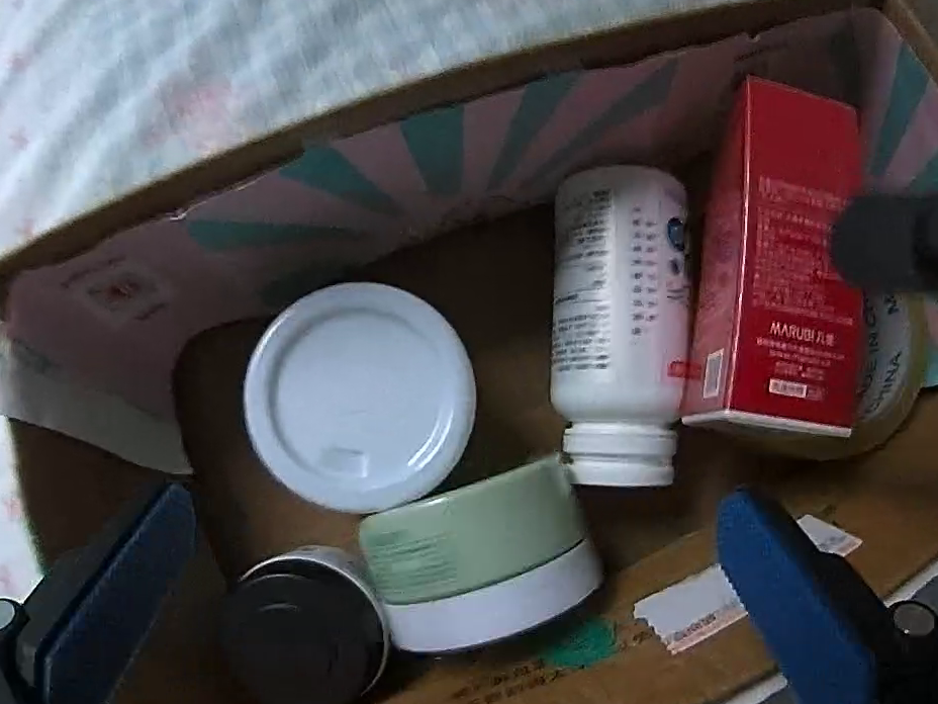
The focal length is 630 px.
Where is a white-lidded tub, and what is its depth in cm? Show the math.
Location: (360, 381)
Edges: (243, 398), (475, 398)
Size in pixels = 475 - 243 = 232 px
Real size: about 6.9 cm
Depth = focal length * real size / size in pixels = 630 * 6.9 / 232 = 18.7 cm
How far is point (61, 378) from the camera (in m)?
0.16
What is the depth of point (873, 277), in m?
0.10
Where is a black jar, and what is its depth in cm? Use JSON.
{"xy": [305, 629], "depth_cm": 16.9}
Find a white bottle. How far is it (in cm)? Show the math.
Location: (618, 317)
Edges: (615, 486), (626, 166)
Size in pixels = sqrt((626 - 615)^2 + (486 - 166)^2) = 320 px
Real size: about 10.6 cm
Depth = focal length * real size / size in pixels = 630 * 10.6 / 320 = 20.9 cm
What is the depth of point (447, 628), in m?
0.15
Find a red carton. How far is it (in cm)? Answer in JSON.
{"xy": [781, 265], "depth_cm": 15.6}
